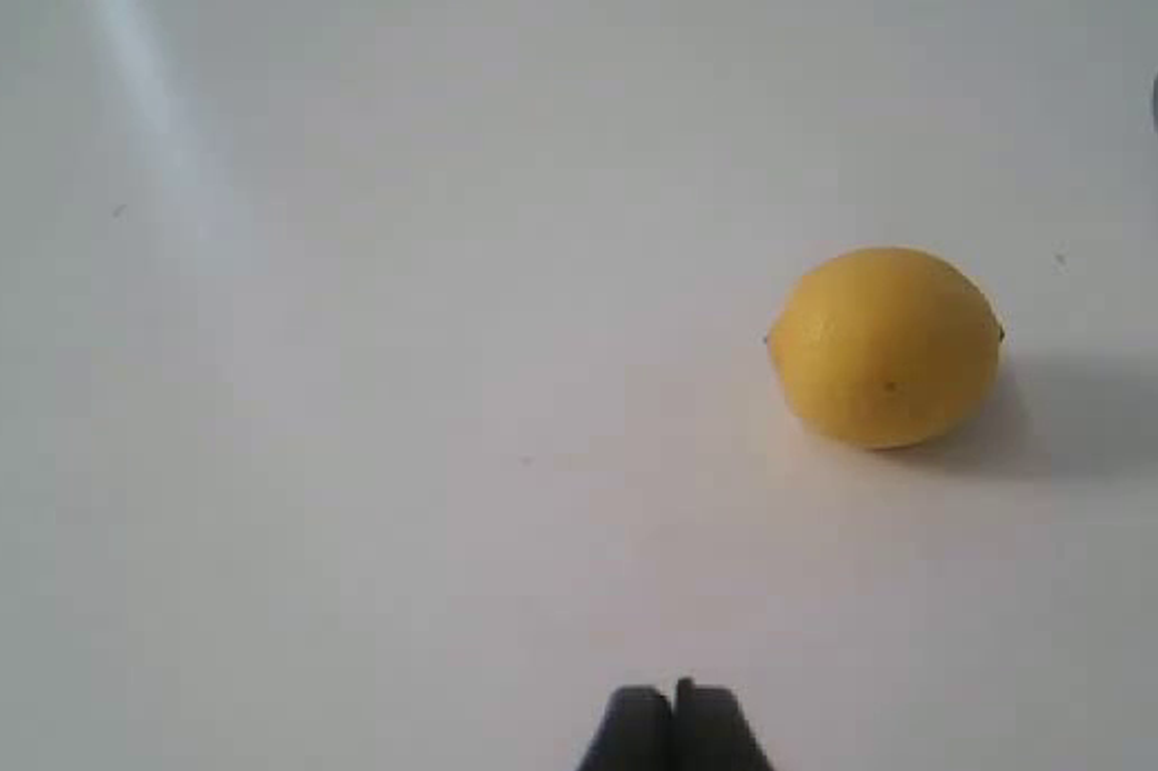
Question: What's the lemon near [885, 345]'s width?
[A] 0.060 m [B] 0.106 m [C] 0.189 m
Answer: [A] 0.060 m

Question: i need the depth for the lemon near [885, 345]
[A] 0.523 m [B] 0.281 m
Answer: [B] 0.281 m

